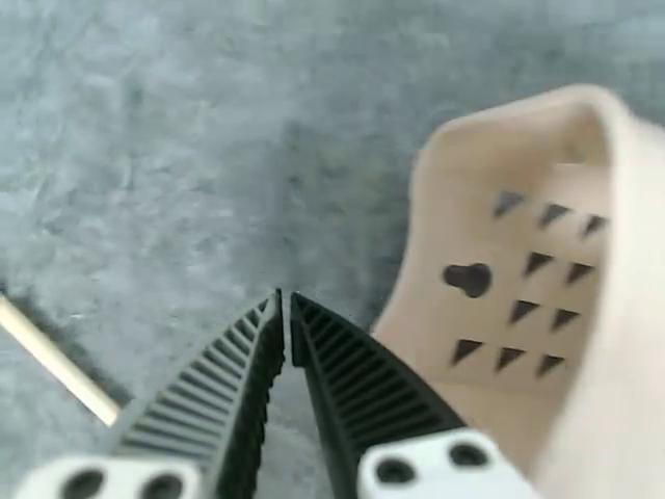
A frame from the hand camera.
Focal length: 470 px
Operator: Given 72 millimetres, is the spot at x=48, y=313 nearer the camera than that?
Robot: no
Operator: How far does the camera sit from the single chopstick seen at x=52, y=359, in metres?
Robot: 0.138 metres
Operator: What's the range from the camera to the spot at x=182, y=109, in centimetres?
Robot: 12.9 centimetres
